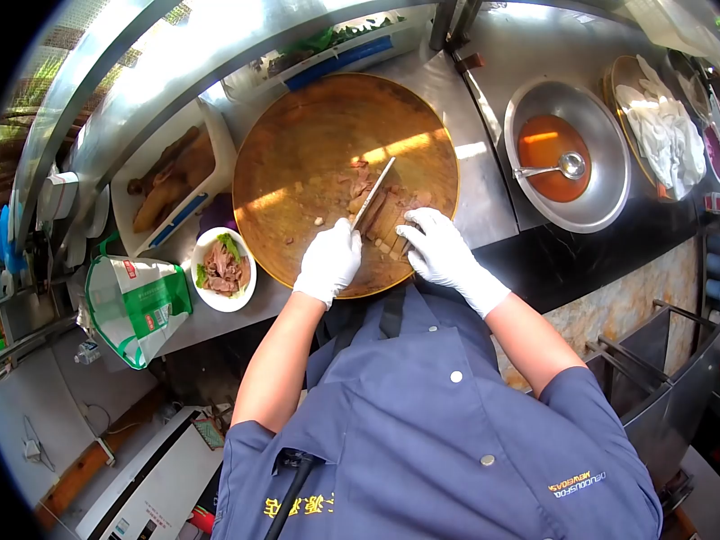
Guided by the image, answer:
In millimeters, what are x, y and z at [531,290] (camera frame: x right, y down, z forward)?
(943, 108, 1322)

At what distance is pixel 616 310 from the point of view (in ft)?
4.096

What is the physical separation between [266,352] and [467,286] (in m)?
0.330

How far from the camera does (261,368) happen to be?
34.2 cm

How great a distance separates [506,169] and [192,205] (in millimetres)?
718

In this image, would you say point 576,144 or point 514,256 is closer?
point 576,144

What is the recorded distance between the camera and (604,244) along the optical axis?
1166 mm

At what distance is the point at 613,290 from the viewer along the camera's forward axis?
1.242 m

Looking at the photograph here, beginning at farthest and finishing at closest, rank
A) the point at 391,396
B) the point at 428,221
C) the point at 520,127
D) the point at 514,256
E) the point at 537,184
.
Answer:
the point at 514,256 > the point at 537,184 > the point at 520,127 > the point at 428,221 > the point at 391,396

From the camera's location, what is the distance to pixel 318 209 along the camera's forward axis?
0.542 metres

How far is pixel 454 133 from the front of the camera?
55.3cm

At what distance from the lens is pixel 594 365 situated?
3.832ft

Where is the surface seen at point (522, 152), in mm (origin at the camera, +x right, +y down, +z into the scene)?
(368, -282, 525)

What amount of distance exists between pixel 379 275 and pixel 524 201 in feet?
1.262

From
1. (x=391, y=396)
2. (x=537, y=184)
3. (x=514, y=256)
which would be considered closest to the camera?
(x=391, y=396)

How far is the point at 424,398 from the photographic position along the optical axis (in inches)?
10.40

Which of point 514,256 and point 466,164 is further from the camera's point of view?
point 514,256

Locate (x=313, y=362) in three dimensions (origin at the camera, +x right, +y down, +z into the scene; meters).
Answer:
(-0.101, 0.192, 0.555)

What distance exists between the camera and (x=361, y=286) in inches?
21.74

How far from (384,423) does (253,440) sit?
168 mm

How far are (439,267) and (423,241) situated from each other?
51 millimetres

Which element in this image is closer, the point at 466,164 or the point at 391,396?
the point at 391,396

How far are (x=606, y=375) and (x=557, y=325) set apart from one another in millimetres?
558
